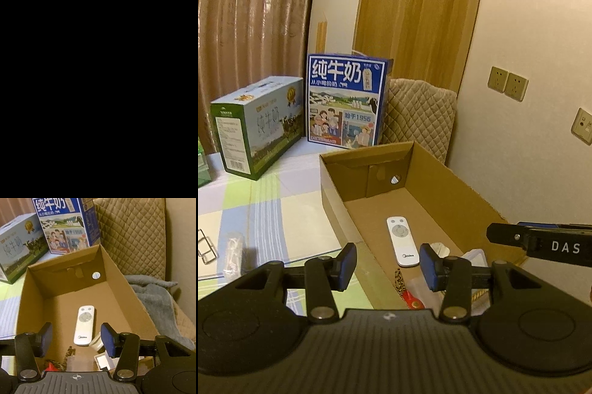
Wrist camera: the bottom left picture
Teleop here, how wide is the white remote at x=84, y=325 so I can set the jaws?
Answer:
It measures about 4 cm.
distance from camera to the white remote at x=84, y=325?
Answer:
I'd estimate 39 cm.
